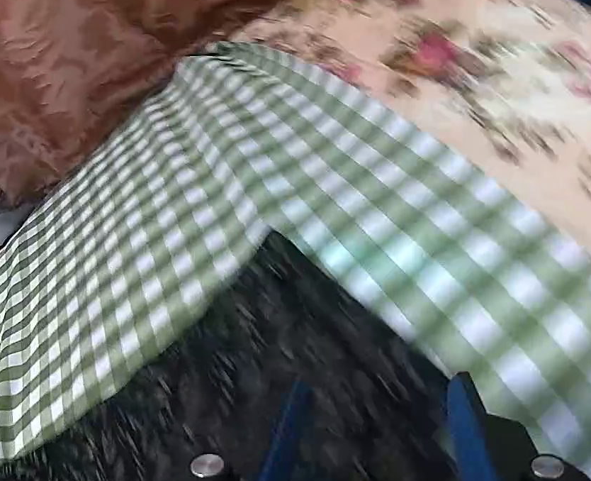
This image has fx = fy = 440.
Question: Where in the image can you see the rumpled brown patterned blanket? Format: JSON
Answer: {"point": [110, 16]}

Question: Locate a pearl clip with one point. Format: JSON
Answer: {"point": null}

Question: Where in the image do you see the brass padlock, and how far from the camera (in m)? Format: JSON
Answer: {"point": null, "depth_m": null}

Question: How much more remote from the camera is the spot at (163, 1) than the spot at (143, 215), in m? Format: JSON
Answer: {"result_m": 0.087}

